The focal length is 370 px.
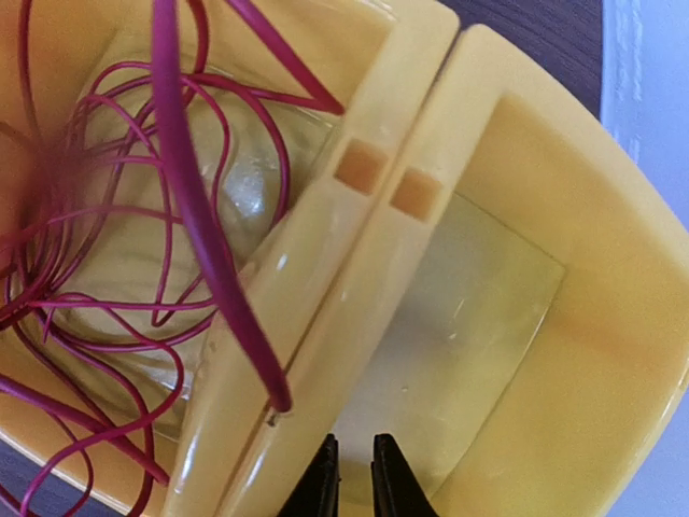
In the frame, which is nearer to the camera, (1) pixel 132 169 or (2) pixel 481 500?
(1) pixel 132 169

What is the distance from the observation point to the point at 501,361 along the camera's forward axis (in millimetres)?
150

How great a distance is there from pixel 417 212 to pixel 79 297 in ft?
0.439

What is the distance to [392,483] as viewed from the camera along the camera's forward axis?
0.219ft

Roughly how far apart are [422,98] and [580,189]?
56mm

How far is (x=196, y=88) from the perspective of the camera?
4.41 inches

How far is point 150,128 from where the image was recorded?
11.5cm

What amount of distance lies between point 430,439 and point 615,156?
13.6cm

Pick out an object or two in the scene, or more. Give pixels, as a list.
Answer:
- red cable (162, 214)

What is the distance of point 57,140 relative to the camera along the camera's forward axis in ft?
0.359

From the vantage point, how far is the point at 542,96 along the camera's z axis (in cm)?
6.8

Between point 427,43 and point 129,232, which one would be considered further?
point 129,232

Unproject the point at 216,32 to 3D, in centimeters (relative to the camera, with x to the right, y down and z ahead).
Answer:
(-4.2, -7.1, 9.5)

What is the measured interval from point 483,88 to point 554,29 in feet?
0.422

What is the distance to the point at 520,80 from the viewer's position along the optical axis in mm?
66

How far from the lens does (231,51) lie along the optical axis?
0.341 ft

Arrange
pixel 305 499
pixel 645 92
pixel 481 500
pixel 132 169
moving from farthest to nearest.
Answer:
1. pixel 645 92
2. pixel 481 500
3. pixel 132 169
4. pixel 305 499

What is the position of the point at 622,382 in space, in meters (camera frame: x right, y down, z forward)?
(0.107, 0.050, 0.110)
